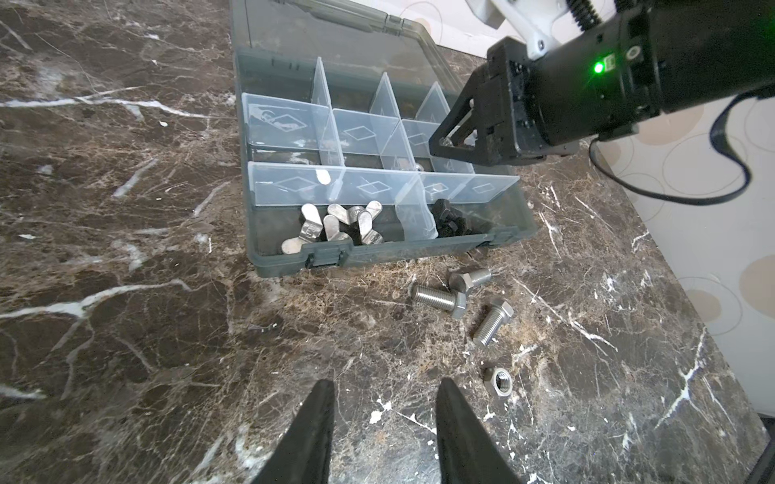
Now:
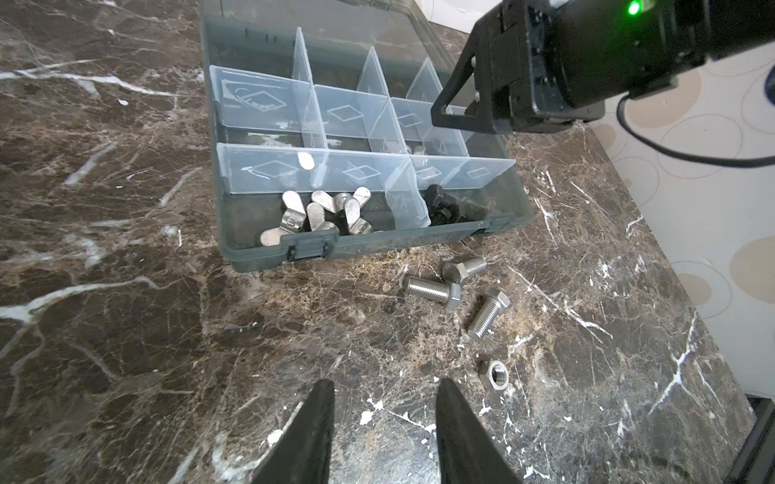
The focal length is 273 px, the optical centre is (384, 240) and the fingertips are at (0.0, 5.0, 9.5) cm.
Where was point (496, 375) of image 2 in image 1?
[500, 382]
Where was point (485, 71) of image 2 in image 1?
[480, 109]
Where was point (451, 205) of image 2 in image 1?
[457, 218]
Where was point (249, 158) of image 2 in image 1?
[274, 174]
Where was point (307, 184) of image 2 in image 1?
[324, 197]
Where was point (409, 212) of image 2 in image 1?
[417, 225]
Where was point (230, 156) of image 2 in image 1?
[257, 173]
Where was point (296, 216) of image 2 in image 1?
[314, 227]
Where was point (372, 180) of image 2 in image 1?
[384, 195]
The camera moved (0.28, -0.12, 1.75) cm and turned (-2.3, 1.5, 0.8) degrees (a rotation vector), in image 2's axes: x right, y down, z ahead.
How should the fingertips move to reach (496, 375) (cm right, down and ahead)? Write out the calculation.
Same point in image 1: (500, 382)
Lens distortion: small
Without the rotation = (500, 382) rotated by (2.3, -1.5, -0.8) degrees = (491, 365)
Parallax in y = 365 - 375 = -10 px
Pixels from centre = 365 - 240 = 125 px
Depth = (focal length * move down - pixels from centre * move ahead) / parallax = (273 * (-0.12) - 125 * 1.75) / (-10) = (-32.76 - 218.75) / (-10) = -251.51 / (-10) = 25.2 cm
Right of the camera: about 10.4 cm
Down from the camera: about 11.7 cm
Offset = (right, down, depth) - fingertips = (10.4, 11.7, 25.2) - (0.0, 5.0, 9.5) = (10.4, 6.7, 15.7) cm
If I closed now, would that point be between the fingertips? no
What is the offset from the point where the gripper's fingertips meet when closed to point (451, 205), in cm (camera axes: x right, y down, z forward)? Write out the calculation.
Same point in image 1: (457, 218)
Lens distortion: small
Without the rotation = (457, 218) rotated by (2.3, -1.5, -0.8) degrees = (449, 206)
Parallax in x = 449 - 451 = -2 px, too small to triangulate
Estimated depth: about 30.1 cm
Right of the camera: about 7.4 cm
Down from the camera: about -3.7 cm
Offset = (right, down, depth) - fingertips = (7.4, -3.7, 30.1) - (0.0, 5.0, 9.5) = (7.4, -8.7, 20.6) cm
If I closed now, would that point be between the fingertips? no
